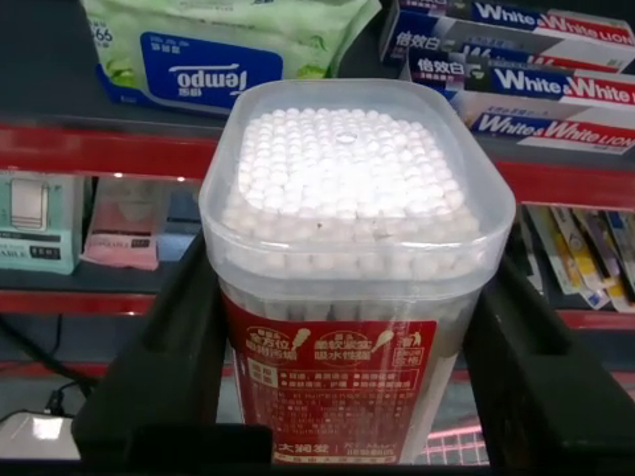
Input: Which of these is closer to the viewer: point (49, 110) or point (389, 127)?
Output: point (389, 127)
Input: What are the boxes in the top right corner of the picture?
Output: They are toothpaste boxes labelled White & White.
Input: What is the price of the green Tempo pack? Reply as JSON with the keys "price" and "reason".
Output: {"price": null, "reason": "I can't tell the price of the Tempo pack from this photo."}
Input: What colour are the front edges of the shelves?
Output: Red
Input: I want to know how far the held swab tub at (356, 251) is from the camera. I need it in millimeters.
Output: 83
